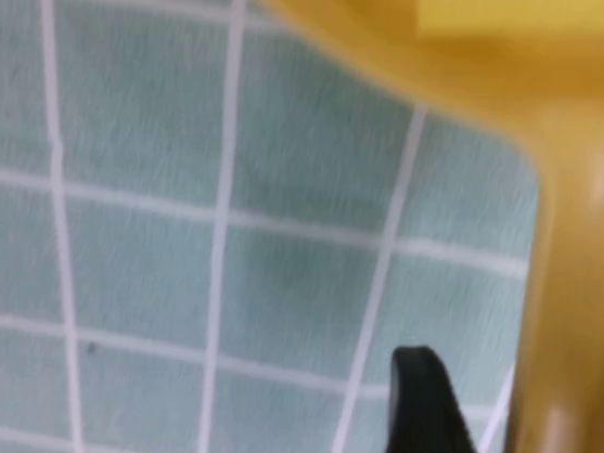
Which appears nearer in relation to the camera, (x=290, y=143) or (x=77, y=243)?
(x=290, y=143)

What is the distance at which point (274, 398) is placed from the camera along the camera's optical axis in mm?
199

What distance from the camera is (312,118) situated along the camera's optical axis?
0.152m

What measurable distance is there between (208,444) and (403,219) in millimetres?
106

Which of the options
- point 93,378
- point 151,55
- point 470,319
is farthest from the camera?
point 93,378

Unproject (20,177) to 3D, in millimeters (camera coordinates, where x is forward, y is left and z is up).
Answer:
(174, 75, 13)

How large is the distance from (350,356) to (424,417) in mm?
100

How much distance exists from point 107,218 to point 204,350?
0.160 feet

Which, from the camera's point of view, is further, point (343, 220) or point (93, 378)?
point (93, 378)

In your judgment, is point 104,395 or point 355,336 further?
point 104,395

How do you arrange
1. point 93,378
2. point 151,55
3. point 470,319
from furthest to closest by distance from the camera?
point 93,378 → point 470,319 → point 151,55

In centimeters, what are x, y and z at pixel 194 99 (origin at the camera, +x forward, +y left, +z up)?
(15.4, 2.5, 3.0)

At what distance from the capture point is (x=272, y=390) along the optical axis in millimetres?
197

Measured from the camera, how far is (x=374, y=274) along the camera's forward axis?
0.171 metres

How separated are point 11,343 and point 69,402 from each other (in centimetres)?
2.8

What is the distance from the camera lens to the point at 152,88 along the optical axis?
0.155m

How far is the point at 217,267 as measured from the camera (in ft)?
0.584

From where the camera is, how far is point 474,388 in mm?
184

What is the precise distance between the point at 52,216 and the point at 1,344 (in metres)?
0.055

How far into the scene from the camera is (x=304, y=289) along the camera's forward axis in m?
0.177

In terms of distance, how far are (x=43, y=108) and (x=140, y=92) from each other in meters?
0.027

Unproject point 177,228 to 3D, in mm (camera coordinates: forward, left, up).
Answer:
(174, 33, 0)

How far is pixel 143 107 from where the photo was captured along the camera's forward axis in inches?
6.21
